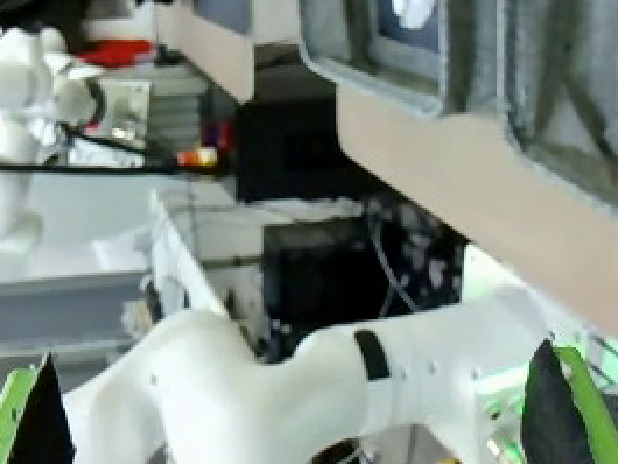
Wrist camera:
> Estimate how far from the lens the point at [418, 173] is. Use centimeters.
Estimated at 80.3 centimeters.
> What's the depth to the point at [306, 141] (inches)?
The depth is 76.3 inches.
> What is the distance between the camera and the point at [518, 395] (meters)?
0.845 meters, roughly.
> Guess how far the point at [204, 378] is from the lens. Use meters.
Close to 0.754 meters.
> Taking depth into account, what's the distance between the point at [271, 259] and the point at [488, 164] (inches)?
Around 88.3 inches.
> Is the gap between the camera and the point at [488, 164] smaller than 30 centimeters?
No
